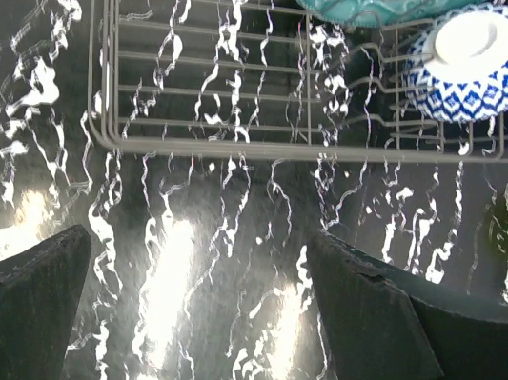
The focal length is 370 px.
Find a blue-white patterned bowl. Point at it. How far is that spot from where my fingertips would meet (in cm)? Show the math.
Where the fingertips would meet: pixel (199, 237), depth ≈ 14.9 cm
Blue-white patterned bowl: pixel (456, 69), depth ≈ 33.3 cm
Forward = object depth - fingertip depth = 33.3 - 14.9 = 18.4 cm
Right of the fingertips ≈ 23.0 cm
Down from the fingertips ≈ -12.8 cm
Distance = √(forward² + right² + down²) = √(18.4² + 23.0² + (-12.8)²) = 32.1 cm
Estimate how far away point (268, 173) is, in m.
0.388
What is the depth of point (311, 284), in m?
0.398
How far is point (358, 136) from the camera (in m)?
0.417
